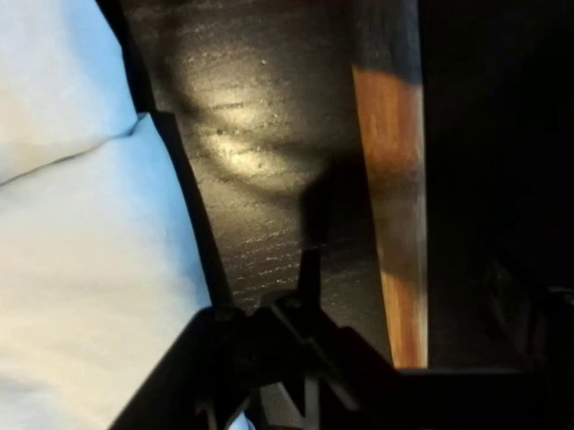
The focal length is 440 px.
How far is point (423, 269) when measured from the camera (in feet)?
0.540

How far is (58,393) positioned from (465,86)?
0.660ft

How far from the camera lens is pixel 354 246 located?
17.0cm

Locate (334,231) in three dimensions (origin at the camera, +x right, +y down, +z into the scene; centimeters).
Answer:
(1.9, 0.6, 16.9)

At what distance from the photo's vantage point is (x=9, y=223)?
16.3 centimetres

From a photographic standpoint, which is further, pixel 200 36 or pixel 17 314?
pixel 17 314

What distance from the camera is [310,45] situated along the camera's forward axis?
14.5 cm

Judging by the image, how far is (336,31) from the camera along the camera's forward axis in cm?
14.2

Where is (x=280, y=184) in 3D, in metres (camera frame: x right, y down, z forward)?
(-0.002, -0.012, 0.166)

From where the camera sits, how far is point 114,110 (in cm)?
15.4

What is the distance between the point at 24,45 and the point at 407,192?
0.134 m

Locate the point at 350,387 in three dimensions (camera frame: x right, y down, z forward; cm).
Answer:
(1.2, 3.3, 8.3)

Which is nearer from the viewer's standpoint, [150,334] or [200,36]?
[200,36]

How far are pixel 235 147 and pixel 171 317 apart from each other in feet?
0.227

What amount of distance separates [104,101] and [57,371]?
11.2 centimetres

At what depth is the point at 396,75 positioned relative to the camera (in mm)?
138

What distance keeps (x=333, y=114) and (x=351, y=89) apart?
0.011 meters

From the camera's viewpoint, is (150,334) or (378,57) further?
(150,334)

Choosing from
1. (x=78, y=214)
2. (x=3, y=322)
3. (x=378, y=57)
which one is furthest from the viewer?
(x=3, y=322)

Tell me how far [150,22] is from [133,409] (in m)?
0.122

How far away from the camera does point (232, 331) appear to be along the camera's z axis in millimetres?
109

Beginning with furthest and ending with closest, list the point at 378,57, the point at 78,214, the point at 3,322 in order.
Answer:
the point at 3,322 → the point at 78,214 → the point at 378,57

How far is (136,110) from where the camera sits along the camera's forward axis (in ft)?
0.539
